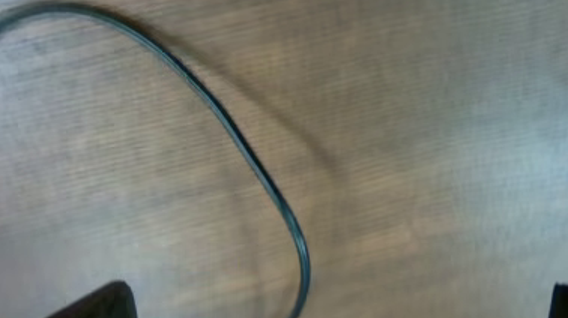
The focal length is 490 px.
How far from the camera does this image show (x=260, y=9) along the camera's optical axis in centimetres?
14.9

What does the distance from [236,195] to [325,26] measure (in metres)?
0.069

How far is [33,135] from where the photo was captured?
16.4 centimetres

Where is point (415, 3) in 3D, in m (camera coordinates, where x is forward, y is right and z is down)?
(0.151, 0.043, -0.050)

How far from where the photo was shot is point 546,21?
0.157m

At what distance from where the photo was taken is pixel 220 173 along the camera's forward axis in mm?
176

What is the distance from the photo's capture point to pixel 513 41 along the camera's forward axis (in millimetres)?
160

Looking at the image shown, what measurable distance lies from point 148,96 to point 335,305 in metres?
0.117

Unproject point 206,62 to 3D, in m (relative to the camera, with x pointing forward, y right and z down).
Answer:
(0.156, -0.024, -0.031)

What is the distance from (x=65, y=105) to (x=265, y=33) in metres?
0.066

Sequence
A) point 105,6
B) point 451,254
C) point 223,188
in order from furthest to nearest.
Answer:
point 451,254 → point 223,188 → point 105,6

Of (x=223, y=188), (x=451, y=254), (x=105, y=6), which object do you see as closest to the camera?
(x=105, y=6)

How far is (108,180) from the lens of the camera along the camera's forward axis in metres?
0.174

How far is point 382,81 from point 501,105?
4.8cm

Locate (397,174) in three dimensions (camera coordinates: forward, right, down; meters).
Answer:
(0.182, 0.043, 0.006)

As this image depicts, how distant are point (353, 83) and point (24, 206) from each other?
11.8 centimetres

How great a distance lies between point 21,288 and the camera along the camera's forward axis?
19.2cm

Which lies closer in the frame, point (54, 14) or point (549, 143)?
point (54, 14)

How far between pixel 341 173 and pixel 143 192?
70mm

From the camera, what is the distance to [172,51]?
0.154 m

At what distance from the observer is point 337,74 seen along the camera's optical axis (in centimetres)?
16.1

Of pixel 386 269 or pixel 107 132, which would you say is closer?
pixel 107 132
